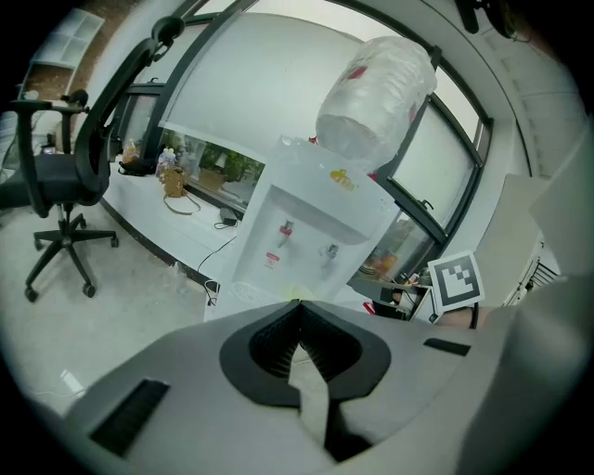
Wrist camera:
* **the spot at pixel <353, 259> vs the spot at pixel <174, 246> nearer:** spot at pixel <353, 259>
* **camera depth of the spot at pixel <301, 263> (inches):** 14.2
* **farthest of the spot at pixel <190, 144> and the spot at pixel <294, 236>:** spot at pixel <190, 144>
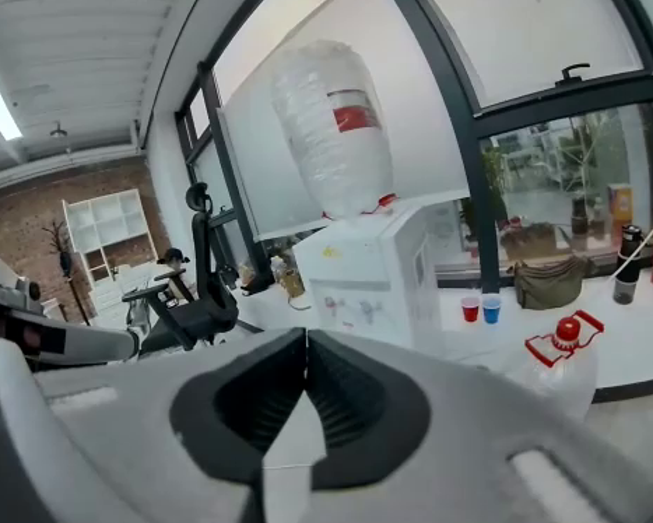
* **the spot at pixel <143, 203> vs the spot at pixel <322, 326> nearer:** spot at pixel <322, 326>
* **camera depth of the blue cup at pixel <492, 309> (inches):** 26.0
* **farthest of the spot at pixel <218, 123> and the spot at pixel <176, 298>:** spot at pixel <176, 298>
